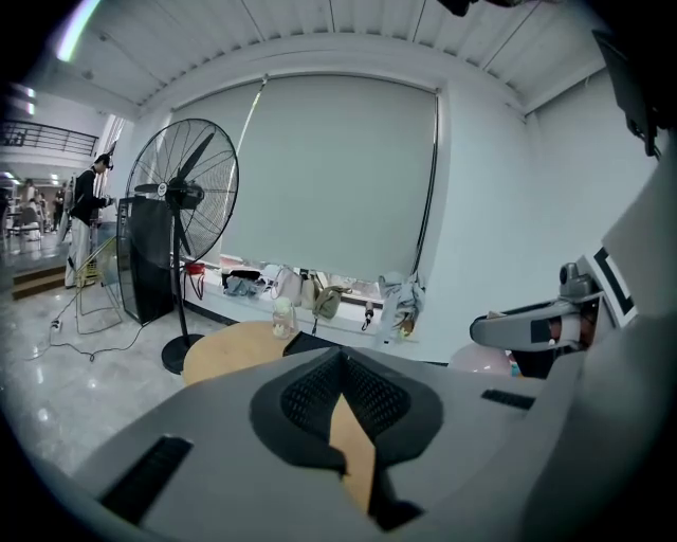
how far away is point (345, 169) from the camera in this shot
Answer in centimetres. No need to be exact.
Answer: 111 cm.
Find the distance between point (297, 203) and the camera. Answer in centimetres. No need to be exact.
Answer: 118 cm.
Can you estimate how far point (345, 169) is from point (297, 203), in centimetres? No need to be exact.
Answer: 46 cm.
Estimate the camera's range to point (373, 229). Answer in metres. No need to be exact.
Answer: 1.20 m.
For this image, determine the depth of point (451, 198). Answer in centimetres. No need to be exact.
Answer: 90 cm.
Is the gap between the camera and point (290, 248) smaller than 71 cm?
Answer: No.
